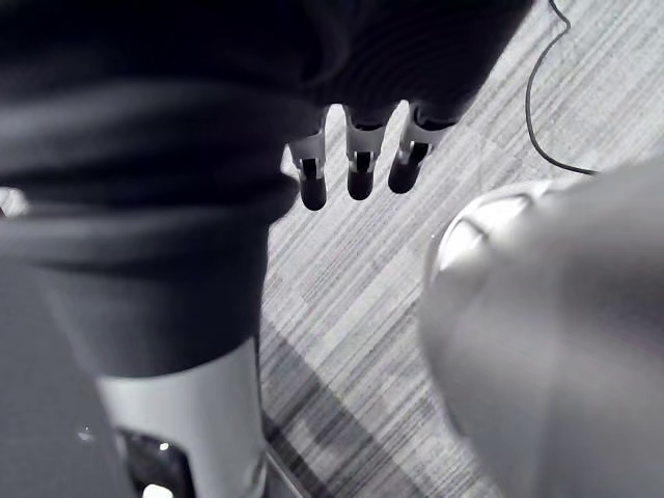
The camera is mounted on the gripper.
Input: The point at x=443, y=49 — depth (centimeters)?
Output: 6.4 centimeters
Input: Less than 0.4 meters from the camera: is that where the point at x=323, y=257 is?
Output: No
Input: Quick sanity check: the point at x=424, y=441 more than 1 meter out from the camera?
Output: No
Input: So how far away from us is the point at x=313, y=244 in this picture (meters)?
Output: 0.698 meters
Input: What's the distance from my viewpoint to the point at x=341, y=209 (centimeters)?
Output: 68.1 centimeters
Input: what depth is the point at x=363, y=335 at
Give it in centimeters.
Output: 64.6 centimeters
